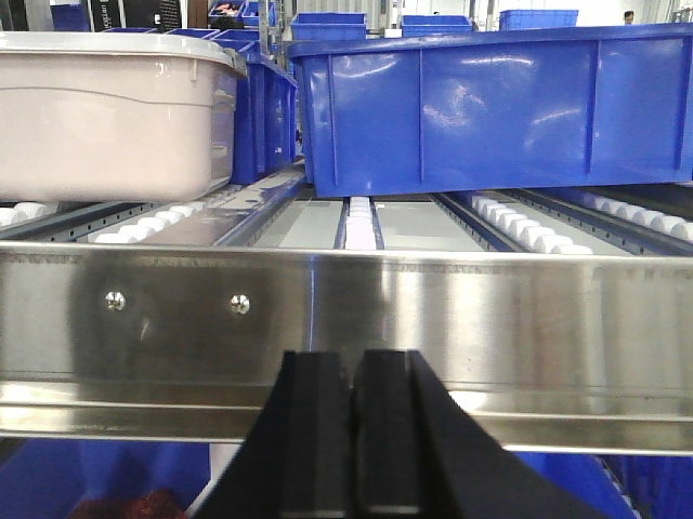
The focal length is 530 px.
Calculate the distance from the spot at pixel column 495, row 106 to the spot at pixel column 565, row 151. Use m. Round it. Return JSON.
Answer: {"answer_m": 0.10}
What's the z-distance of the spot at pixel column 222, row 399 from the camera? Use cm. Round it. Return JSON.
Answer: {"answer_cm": 25}
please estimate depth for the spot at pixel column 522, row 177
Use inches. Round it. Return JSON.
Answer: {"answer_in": 25}
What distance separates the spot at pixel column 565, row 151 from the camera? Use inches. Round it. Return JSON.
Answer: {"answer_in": 24}
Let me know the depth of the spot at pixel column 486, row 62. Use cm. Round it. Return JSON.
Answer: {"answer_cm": 59}
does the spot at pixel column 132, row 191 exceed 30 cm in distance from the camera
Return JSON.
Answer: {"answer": true}
